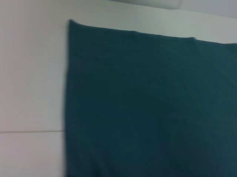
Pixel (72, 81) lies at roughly 17in from the camera.
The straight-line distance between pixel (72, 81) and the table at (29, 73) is 3in.
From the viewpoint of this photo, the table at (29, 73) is 16in away.
